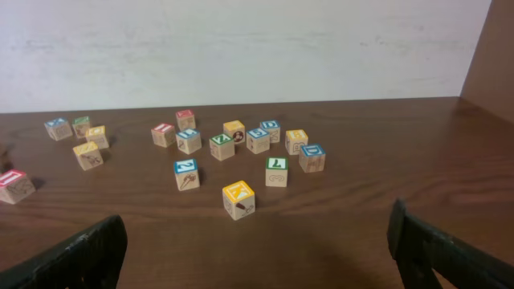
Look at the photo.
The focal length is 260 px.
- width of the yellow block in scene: 4.2 cm
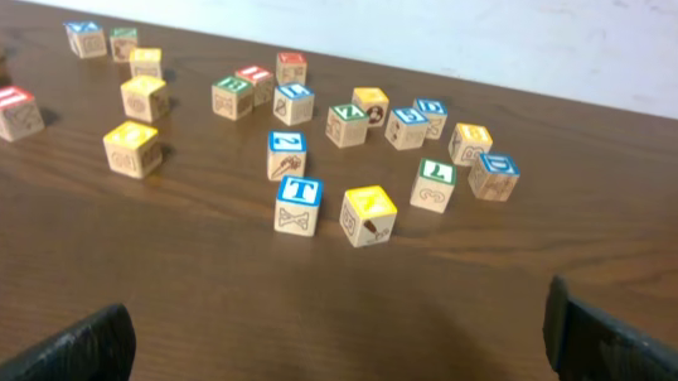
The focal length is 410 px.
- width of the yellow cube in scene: 4.1 cm
